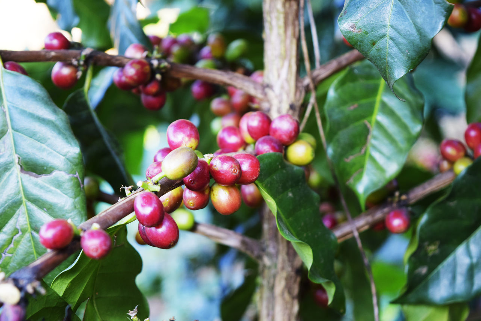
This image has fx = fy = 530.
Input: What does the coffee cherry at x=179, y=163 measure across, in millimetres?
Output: 14 millimetres
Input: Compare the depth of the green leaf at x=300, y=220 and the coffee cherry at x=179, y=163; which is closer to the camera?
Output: the coffee cherry
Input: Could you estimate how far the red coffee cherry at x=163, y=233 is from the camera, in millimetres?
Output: 218 millimetres
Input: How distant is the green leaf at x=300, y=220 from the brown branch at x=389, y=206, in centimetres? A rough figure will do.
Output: 9 centimetres
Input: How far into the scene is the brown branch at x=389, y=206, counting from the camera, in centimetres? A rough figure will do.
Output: 34 centimetres
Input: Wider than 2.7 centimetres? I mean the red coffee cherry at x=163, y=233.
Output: no
